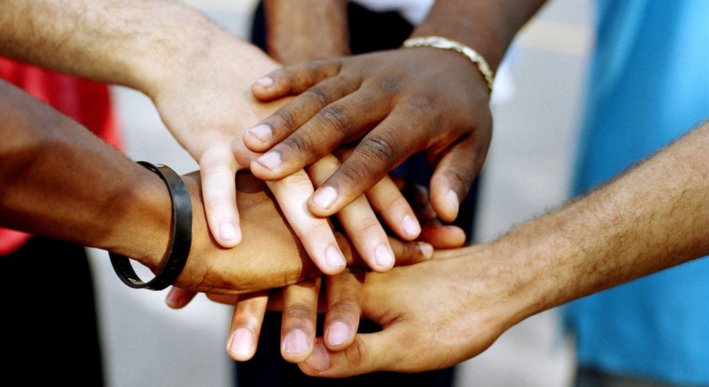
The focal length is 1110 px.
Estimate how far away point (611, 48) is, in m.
1.02
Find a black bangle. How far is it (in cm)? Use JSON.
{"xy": [175, 237], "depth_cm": 62.9}
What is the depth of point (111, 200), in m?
0.61
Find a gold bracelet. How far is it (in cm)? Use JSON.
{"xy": [454, 48], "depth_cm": 79.2}
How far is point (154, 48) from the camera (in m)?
0.77
